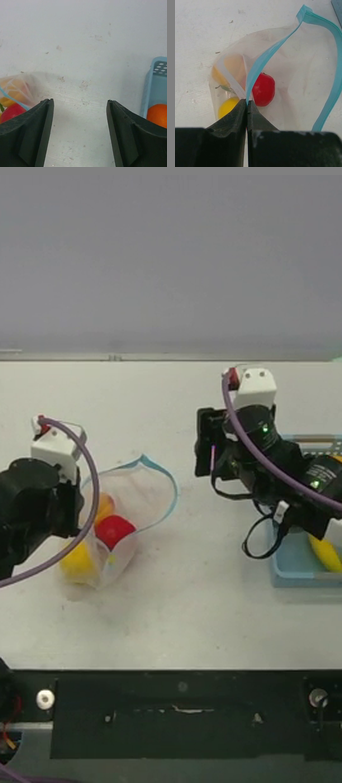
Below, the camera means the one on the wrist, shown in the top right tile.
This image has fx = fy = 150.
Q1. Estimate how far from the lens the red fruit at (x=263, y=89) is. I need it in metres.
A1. 0.302 metres

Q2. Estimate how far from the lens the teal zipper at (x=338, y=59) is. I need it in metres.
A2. 0.413 metres

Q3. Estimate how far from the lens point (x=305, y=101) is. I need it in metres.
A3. 0.387 metres

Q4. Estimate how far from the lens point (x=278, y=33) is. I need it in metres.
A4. 0.408 metres

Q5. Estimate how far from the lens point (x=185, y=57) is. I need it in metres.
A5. 0.375 metres

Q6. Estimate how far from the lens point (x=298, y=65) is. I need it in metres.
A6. 0.399 metres

